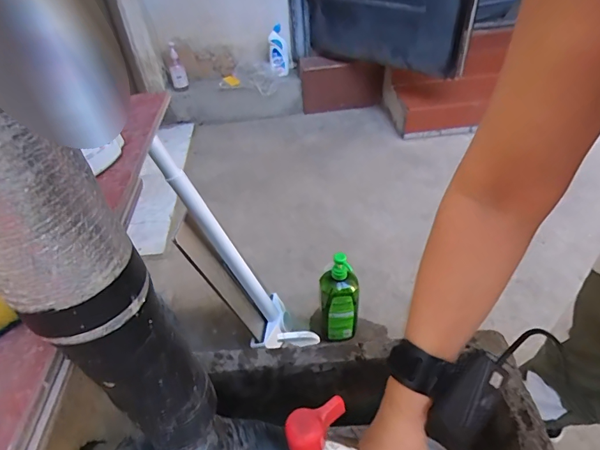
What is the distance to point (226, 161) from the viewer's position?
181.7cm

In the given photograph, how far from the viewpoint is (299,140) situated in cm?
196.1

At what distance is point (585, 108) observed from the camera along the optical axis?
0.881ft

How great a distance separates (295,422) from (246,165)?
157.5 centimetres

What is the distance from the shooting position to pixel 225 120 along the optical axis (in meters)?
1.997

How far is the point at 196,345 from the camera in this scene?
104.6 cm

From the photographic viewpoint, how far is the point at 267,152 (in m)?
1.862

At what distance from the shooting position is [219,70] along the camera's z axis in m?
2.127

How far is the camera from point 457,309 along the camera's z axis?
35.1 centimetres

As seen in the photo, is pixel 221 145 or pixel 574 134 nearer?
pixel 574 134

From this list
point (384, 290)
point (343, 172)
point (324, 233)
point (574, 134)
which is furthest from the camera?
point (343, 172)

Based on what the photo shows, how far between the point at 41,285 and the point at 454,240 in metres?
0.299

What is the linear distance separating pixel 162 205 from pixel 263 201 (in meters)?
0.388

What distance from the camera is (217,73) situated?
83.50 inches

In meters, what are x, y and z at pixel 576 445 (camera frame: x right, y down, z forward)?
(0.569, 0.455, 0.843)

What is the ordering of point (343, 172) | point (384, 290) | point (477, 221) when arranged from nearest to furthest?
point (477, 221) → point (384, 290) → point (343, 172)

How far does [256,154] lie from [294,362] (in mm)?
1427

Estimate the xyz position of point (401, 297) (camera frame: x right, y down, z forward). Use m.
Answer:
(0.291, 0.211, 1.159)

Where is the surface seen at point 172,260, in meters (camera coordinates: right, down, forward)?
(-0.427, 0.117, 1.300)

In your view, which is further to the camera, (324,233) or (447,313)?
(324,233)

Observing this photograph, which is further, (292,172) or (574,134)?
(292,172)

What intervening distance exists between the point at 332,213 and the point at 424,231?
1.143 ft

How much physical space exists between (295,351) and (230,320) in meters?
0.621
